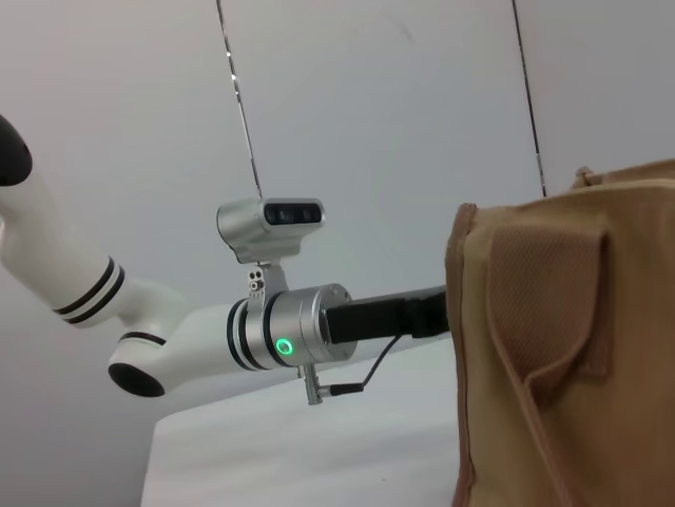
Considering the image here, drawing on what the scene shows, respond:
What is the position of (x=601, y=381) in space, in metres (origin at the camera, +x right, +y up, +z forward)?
(0.112, -0.055, 0.281)

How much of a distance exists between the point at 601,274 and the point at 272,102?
0.620 m

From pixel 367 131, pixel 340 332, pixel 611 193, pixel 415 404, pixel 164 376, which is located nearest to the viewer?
pixel 611 193

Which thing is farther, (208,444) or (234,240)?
(208,444)

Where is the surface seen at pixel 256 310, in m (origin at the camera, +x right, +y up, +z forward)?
(-0.066, -0.041, 0.478)

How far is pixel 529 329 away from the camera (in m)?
0.285

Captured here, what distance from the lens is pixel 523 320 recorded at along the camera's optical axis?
28.5 centimetres

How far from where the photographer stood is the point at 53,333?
2.589 ft

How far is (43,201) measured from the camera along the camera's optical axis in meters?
0.459

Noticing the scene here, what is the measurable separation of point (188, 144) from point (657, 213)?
25.46 inches

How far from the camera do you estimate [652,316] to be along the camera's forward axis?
0.861ft

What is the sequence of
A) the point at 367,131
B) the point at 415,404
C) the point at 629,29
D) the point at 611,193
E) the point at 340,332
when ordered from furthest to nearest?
the point at 367,131
the point at 629,29
the point at 415,404
the point at 340,332
the point at 611,193

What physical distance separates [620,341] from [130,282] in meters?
0.376

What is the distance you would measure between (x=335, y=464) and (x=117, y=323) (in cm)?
39.1

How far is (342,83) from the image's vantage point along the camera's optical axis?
2.762 feet

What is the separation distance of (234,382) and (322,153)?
32.3 cm

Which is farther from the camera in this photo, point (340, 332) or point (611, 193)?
point (340, 332)

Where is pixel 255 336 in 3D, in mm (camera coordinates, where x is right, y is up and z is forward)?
(-66, -60, 472)

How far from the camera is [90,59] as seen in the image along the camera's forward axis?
773mm

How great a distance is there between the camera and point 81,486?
810 millimetres

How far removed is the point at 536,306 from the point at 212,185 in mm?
600

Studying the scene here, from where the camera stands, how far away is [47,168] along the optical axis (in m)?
0.773
